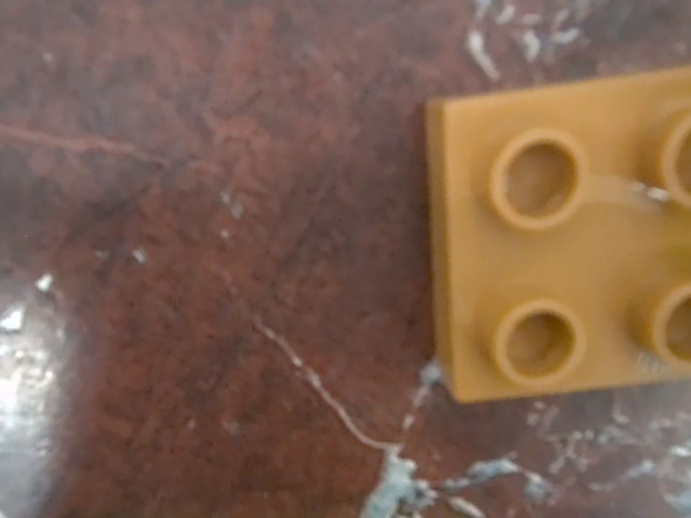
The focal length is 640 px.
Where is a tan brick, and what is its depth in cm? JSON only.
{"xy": [600, 230], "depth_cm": 6.6}
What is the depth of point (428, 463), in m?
0.09
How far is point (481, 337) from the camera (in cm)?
6.9
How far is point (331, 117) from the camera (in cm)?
7.4
